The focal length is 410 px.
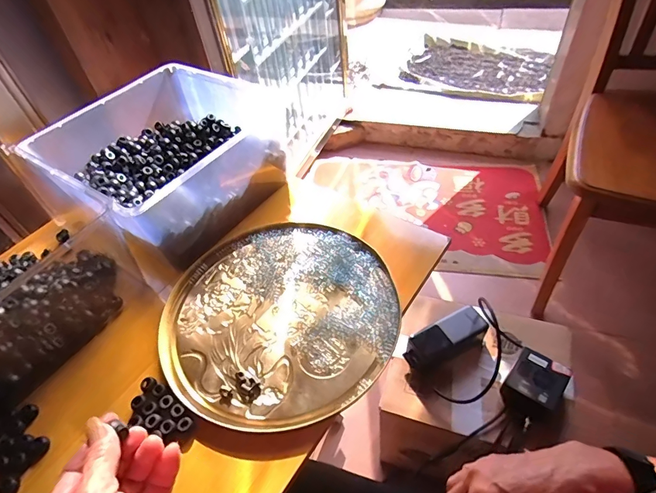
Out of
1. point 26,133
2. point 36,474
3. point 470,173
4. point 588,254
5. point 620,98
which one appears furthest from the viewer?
point 470,173

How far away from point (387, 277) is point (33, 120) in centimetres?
66.8

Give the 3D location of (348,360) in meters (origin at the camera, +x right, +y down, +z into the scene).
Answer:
(0.024, 0.131, 0.466)

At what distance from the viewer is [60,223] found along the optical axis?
66.9 centimetres

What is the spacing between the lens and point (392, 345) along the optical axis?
0.471 m

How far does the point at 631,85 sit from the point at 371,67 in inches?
54.20

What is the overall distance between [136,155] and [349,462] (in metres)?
0.726

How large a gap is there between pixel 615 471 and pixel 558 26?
2387mm

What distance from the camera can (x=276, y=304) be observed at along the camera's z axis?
1.721 ft

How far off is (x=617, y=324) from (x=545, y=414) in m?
0.744

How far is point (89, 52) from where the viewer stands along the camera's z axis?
27.20 inches

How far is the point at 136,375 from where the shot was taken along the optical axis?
1.584 feet

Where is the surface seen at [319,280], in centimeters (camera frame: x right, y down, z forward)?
(-1.2, 4.5, 54.0)

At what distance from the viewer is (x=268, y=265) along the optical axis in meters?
0.567

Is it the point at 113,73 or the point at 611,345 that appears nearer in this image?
the point at 113,73

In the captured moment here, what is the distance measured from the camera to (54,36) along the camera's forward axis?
2.203ft

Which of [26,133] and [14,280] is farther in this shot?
[26,133]

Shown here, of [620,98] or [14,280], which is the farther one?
[620,98]

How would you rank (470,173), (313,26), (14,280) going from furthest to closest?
(470,173) → (313,26) → (14,280)

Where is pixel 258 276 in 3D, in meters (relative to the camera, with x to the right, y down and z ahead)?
(-0.095, 0.041, 0.559)

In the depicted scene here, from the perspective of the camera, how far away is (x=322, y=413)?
42.2cm

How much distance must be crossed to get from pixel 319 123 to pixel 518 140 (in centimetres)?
70.4

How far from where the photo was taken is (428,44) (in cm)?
217.5
